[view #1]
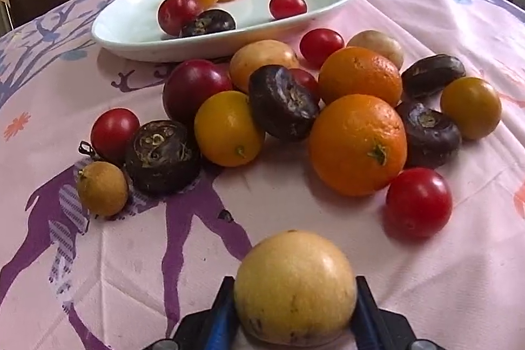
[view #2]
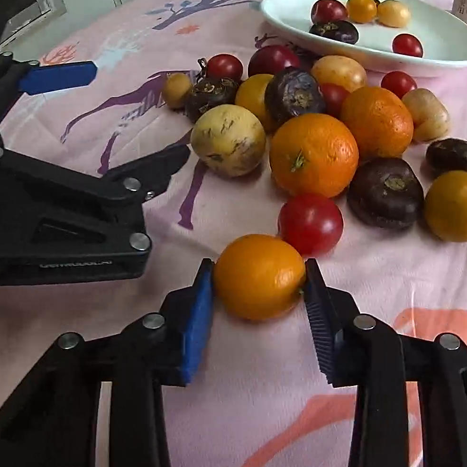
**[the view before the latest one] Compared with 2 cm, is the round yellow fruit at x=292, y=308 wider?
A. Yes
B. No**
A. Yes

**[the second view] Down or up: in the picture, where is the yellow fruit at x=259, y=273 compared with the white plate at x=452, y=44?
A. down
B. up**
A. down

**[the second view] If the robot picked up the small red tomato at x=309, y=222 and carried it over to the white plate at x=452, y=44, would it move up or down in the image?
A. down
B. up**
B. up

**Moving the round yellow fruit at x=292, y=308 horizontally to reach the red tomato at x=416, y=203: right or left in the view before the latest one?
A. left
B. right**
B. right

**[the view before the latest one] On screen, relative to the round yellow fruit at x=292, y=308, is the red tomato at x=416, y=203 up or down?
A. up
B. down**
A. up

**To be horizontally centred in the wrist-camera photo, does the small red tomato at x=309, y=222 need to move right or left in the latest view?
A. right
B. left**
B. left

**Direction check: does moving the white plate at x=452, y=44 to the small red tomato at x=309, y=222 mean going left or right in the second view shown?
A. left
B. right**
A. left

